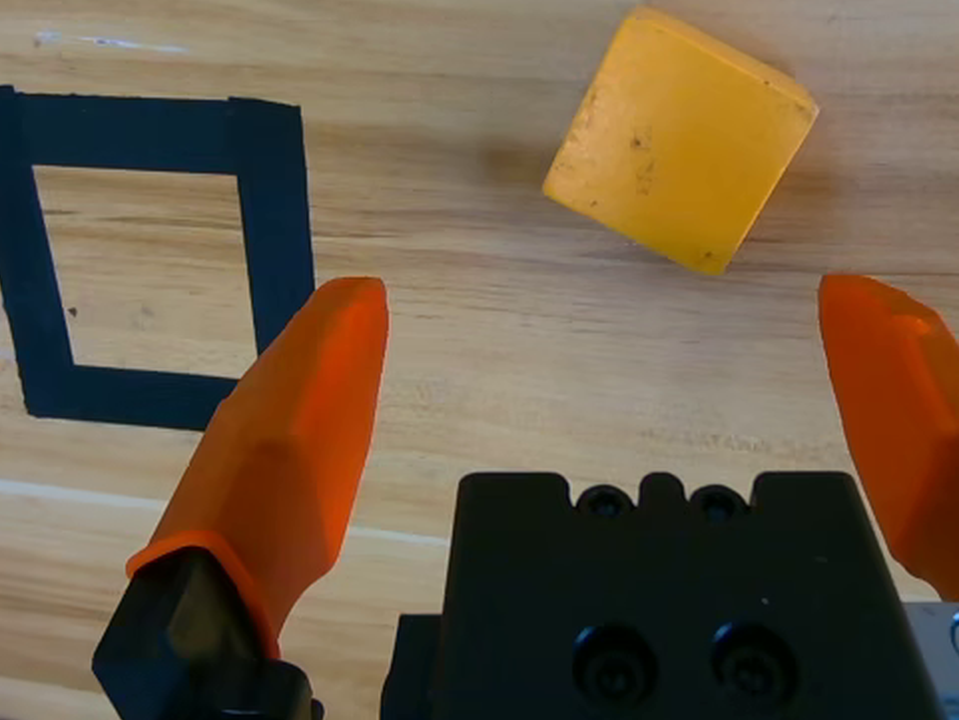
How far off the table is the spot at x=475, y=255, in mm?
0 mm.
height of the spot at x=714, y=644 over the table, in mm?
136 mm.
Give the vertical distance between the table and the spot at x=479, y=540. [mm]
129 mm.
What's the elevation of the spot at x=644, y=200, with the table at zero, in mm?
39 mm.
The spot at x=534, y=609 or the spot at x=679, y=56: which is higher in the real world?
The spot at x=534, y=609.
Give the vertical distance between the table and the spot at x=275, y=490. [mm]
111 mm.
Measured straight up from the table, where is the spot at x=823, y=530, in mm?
123 mm.
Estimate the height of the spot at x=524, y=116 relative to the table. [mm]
0 mm.
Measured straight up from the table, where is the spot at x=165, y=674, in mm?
138 mm.
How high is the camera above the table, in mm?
188 mm.
